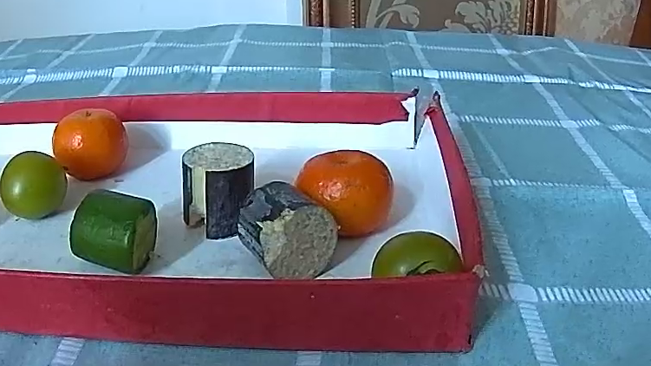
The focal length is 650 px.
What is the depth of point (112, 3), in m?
0.896
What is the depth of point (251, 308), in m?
0.219
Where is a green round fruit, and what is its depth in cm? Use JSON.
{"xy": [33, 185], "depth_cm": 30.5}
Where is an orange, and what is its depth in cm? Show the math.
Pixel: (351, 185)
Edge pixels: (320, 154), (384, 223)
Apparent span = √((384 - 320)² + (223 - 154)²) = 94 px
True span ≈ 4.3 cm
Depth = focal length × true span / apparent span = 650 × 4.3 / 94 = 29.7 cm
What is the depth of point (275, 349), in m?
0.233
